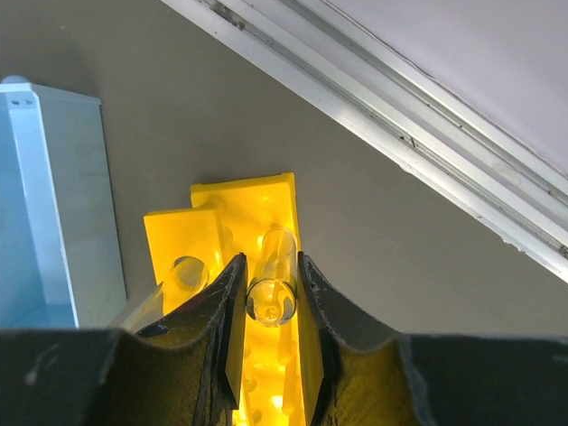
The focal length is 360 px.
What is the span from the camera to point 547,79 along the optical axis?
27.9 centimetres

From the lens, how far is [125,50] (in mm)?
256

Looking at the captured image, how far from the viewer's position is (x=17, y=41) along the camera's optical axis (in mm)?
258

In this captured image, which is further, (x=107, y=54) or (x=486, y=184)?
(x=486, y=184)

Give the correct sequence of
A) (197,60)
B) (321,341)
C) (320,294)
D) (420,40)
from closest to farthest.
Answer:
(321,341), (320,294), (197,60), (420,40)

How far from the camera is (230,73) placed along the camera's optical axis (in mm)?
255

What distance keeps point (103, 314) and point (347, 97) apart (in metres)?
0.243

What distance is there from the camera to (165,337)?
0.224ft

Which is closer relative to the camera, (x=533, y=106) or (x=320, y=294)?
(x=320, y=294)

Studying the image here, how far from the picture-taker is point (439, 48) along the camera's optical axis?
0.279 meters

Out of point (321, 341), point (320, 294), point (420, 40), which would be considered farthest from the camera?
point (420, 40)

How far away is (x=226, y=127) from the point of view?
26.3 centimetres

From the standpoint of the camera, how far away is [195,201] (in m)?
0.261

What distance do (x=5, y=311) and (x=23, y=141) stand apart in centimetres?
12.8

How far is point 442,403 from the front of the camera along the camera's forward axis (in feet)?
0.099

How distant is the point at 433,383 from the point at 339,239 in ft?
0.810

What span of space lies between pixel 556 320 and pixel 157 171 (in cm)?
33.8

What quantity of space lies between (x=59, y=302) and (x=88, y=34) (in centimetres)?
21.4

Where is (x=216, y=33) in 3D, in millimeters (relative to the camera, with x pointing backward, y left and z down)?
(-257, 49, -131)

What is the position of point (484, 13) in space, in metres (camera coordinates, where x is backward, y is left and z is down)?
(-0.273, -0.155, -0.154)

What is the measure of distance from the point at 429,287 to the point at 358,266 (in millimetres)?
59

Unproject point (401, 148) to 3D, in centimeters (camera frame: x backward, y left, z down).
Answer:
(-27.5, -9.1, -5.0)
